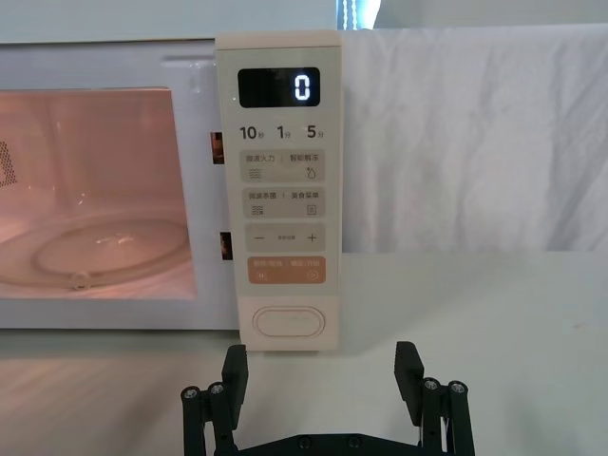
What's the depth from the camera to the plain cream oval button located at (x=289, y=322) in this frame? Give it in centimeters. 29.6
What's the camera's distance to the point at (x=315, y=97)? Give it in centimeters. 23.9
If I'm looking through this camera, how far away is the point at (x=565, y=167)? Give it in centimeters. 55.6
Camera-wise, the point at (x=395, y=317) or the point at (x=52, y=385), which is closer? point at (x=52, y=385)
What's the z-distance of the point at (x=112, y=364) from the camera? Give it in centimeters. 31.1
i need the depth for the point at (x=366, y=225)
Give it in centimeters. 60.2
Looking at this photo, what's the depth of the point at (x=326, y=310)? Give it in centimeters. 29.2
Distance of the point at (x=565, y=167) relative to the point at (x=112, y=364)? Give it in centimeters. 64.0
